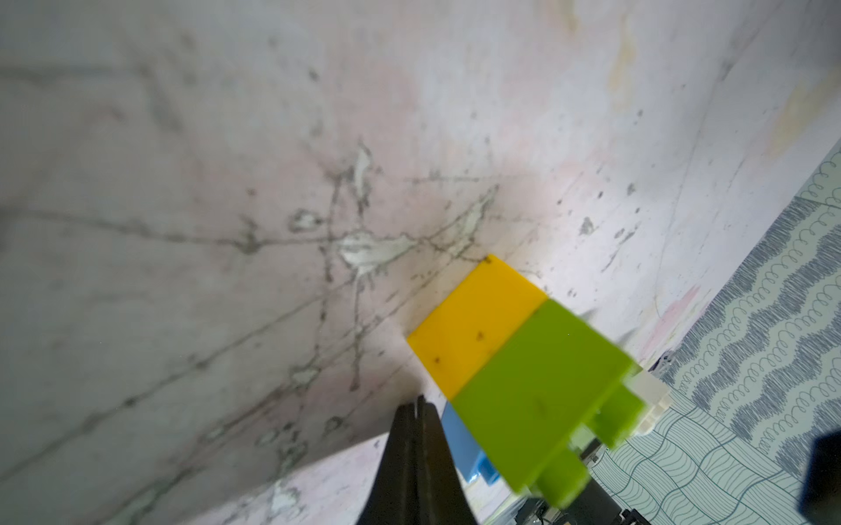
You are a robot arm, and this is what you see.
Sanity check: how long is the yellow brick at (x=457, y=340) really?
Maybe 3.1 centimetres.

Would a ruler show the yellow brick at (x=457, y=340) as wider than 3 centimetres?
no

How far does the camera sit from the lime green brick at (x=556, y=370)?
5.8 centimetres or so.

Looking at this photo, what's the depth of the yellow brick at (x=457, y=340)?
Around 7.1 centimetres.

